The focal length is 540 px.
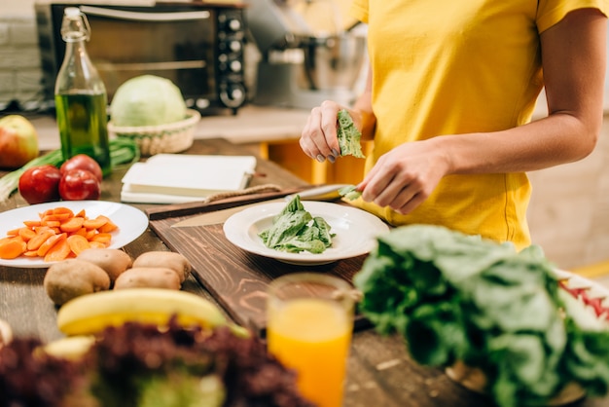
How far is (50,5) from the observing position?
82.8 inches

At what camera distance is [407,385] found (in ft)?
2.25

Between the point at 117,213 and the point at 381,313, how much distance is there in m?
0.80

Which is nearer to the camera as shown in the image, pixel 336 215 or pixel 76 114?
pixel 336 215

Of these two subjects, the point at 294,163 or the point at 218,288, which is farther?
the point at 294,163

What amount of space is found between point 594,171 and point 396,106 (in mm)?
2127

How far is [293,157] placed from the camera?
2.53m

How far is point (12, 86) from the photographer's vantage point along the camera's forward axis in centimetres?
253

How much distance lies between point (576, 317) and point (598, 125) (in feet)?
1.92

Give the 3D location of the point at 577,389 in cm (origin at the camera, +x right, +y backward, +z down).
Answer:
(31, -62, 21)

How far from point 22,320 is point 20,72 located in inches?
81.9

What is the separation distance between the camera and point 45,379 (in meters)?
0.48

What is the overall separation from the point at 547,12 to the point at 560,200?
2.13 metres

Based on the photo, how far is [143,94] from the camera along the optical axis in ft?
6.20

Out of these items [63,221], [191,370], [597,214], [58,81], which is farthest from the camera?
[597,214]

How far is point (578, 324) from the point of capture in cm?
62

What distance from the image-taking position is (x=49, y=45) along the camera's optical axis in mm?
2281

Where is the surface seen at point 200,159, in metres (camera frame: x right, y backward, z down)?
(-0.32, -1.70, -0.14)

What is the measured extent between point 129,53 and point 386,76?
142 centimetres

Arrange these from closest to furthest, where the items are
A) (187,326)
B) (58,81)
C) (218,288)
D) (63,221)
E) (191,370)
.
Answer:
(191,370)
(187,326)
(218,288)
(63,221)
(58,81)

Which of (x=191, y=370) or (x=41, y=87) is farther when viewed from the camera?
(x=41, y=87)

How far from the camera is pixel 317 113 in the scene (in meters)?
1.23

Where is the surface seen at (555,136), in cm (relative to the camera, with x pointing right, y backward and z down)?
(48, -103, -13)
